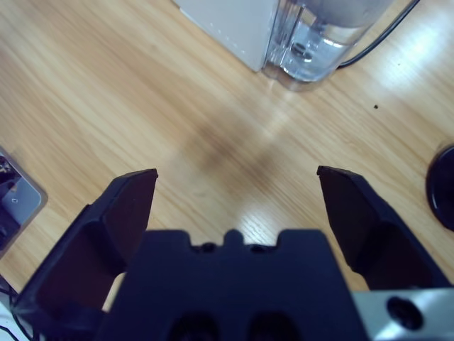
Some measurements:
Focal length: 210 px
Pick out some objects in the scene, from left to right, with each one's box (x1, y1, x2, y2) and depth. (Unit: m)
1. clear plastic container: [264, 0, 393, 90]; 0.173 m
2. black cable: [338, 0, 421, 69]; 0.250 m
3. black round object: [387, 297, 423, 330]; 0.047 m

